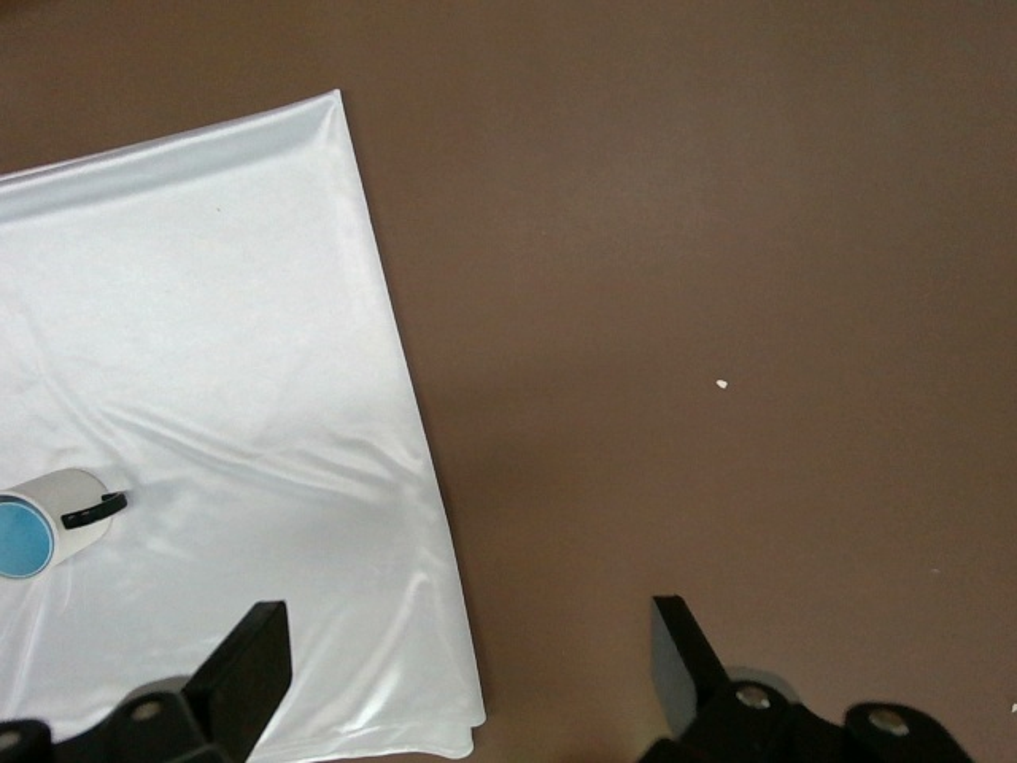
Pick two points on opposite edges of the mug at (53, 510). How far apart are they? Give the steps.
Actual size ≈ 8.5 cm
Edge pixels: (42, 477), (69, 555)
Size in pixels = √((69 - 42)² + (555 - 477)²) = 83 px
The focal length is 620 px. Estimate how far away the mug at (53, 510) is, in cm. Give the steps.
Distance = focal length · actual size / size in pixels = 620 · 8.5 / 83 = 63.5 cm
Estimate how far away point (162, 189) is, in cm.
60.9
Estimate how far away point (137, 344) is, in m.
0.638
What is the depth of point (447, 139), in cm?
58.7
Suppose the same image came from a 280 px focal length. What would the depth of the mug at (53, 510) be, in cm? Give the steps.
Distance = focal length · actual size / size in pixels = 280 · 8.5 / 83 = 28.7 cm
